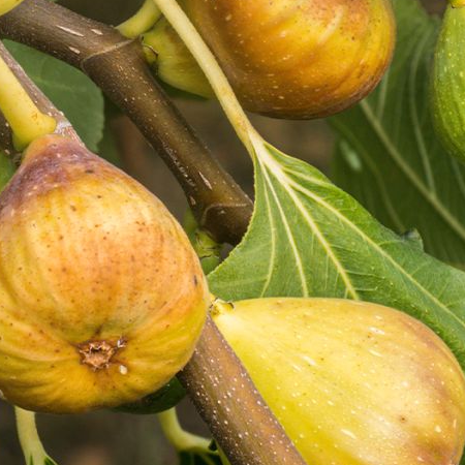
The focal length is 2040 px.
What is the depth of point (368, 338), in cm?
41.6
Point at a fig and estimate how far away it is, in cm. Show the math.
Position in the image: (78, 285)
Edges: (63, 132), (87, 409)
Span in the image = sqrt((87 - 63)^2 + (409 - 132)^2) = 278 px
Physical span ≈ 5.0 cm
Distance from the camera = focal length * physical span / span in the image = 2040 * 5.0 / 278 = 36.7 cm
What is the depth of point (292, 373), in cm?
41.3
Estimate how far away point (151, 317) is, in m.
0.367
